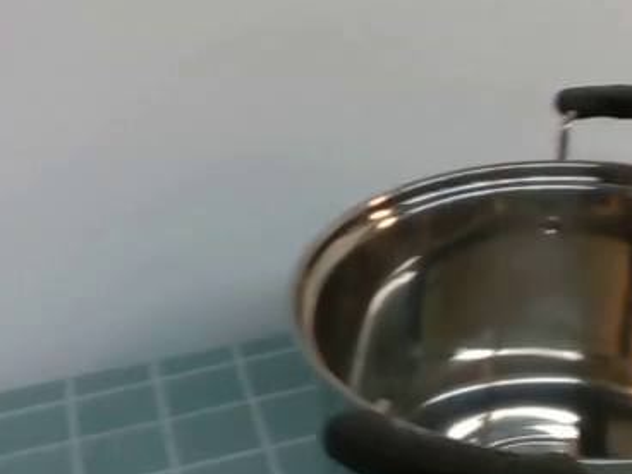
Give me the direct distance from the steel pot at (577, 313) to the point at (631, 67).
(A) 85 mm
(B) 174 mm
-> B
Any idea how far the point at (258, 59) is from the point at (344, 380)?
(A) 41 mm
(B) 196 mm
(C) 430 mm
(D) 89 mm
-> B
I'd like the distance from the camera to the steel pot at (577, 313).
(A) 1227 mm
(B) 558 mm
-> B
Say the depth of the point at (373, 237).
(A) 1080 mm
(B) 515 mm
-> B
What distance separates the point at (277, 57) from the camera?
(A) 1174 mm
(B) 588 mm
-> B
